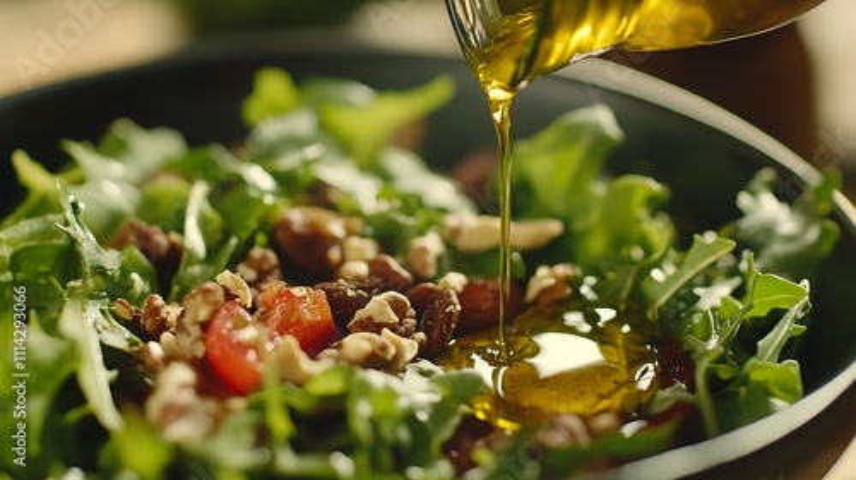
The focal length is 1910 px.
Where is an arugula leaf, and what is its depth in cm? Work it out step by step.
Position in the image: (89, 359)
Edges: (72, 294), (110, 429)
Size in pixels = √((110 − 72)² + (429 − 294)²) = 140 px
Actual size ≈ 2.7 cm
Distance from the camera = focal length × actual size ÷ size in pixels = 1910 × 2.7 ÷ 140 = 36.8 cm
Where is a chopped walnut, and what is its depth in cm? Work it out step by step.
Position in the image: (374, 350)
Edges: (319, 354), (418, 350)
Size in pixels = √((418 − 319)² + (354 − 350)²) = 99 px
Actual size ≈ 2.1 cm
Distance from the camera = focal length × actual size ÷ size in pixels = 1910 × 2.1 ÷ 99 = 40.5 cm
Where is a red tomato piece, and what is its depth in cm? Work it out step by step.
Position in the image: (233, 348)
Edges: (225, 306), (243, 393)
Size in pixels = √((243 − 225)² + (393 − 306)²) = 89 px
Actual size ≈ 1.8 cm
Distance from the camera = focal length × actual size ÷ size in pixels = 1910 × 1.8 ÷ 89 = 38.6 cm
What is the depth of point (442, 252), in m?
0.460
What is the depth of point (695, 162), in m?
0.484
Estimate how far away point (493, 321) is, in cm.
43.6
